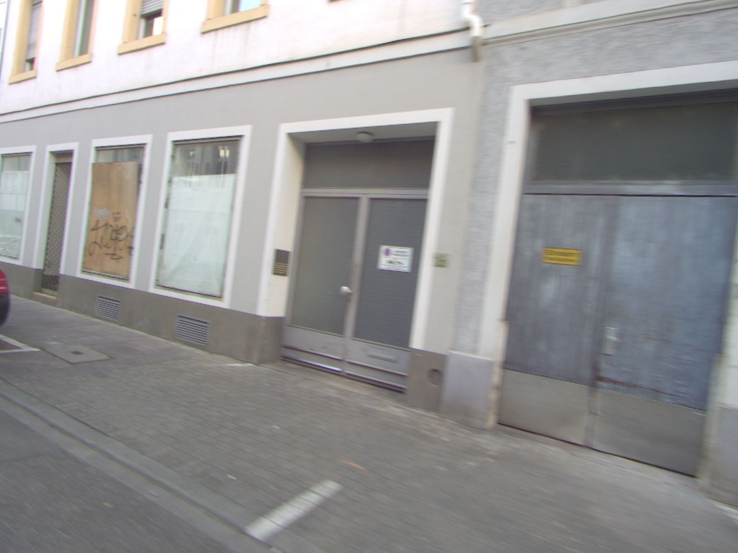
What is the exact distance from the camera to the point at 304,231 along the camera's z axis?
22.7 feet

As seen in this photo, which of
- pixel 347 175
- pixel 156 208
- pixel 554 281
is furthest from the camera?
pixel 156 208

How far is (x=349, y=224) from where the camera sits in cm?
633

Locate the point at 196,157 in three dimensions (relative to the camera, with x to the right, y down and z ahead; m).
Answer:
(-3.08, -2.03, 8.13)

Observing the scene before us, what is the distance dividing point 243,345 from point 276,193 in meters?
2.16

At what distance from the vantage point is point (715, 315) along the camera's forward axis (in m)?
4.01

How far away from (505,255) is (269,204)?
341cm

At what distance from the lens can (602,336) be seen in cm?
444

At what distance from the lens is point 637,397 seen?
4252mm

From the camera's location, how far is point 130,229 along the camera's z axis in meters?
8.24

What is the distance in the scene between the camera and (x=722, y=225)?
4.02 metres

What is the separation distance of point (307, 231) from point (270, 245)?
2.39ft

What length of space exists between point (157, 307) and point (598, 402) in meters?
6.68

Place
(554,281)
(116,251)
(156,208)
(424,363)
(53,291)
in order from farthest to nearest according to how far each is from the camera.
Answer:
(53,291) > (116,251) > (156,208) > (424,363) > (554,281)

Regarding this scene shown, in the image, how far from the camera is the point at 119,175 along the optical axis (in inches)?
333

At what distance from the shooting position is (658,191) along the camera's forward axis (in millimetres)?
4305

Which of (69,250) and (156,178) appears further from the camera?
(69,250)

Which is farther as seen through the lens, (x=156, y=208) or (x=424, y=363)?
(x=156, y=208)

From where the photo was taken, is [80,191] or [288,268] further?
[80,191]

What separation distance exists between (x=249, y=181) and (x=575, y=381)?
16.4ft

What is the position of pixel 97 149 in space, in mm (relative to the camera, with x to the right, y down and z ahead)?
(-5355, -2410, 8983)

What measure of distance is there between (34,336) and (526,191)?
23.6ft

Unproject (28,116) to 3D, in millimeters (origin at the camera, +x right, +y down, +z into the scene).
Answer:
(-7955, -3587, 10670)
